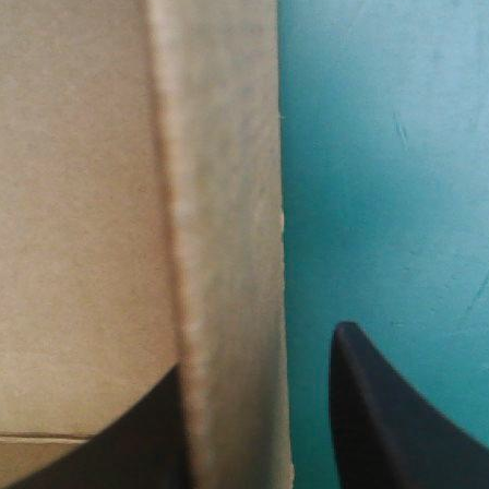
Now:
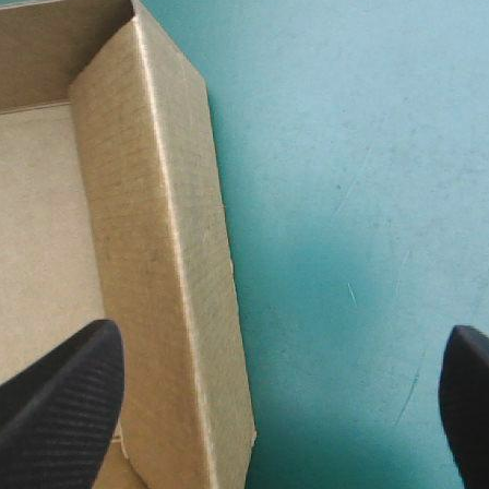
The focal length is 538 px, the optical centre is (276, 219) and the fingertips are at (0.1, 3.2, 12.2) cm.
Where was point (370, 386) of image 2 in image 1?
[421, 277]
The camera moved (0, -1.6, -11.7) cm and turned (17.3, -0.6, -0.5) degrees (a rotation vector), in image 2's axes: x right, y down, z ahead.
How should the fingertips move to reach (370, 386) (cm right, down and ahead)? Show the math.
In image 1: (421, 277)
Lens distortion: small
With the camera's turn undone = (421, 277) rotated by (-17.3, 0.6, 0.5) degrees = (438, 454)
Shift in x = 438 − 370 = 68 px
Pixels from centre = 438 − 276 = 162 px
Depth = (focal length × move right − pixels from centre × move ahead) ÷ shift = (538 × 0 − 162 × (-11.7)) ÷ 68 = (0 − (-1895.4)) ÷ 68 = 1895.4 ÷ 68 = 27.9 cm
Right of the camera = (x − centre x) × depth ÷ focal length = (370 − 276) × 27.9 ÷ 538 = 4.9 cm
Down from the camera = (y − centre y) × depth ÷ focal length = (386 − 219) × 27.9 ÷ 538 = 8.7 cm
Offset = (right, down, depth) − fingertips = (4.9, 8.7, 27.9) − (0.1, 3.2, 12.2) = (4.8, 5.5, 15.7) cm
Between the fingers? no
